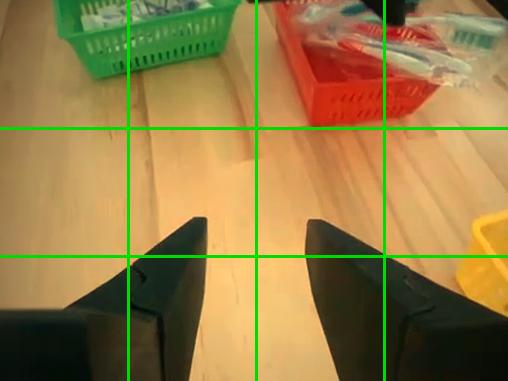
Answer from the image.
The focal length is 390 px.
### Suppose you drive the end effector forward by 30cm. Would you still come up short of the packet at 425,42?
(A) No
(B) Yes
A

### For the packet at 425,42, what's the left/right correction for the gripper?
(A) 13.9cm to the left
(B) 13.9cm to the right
B

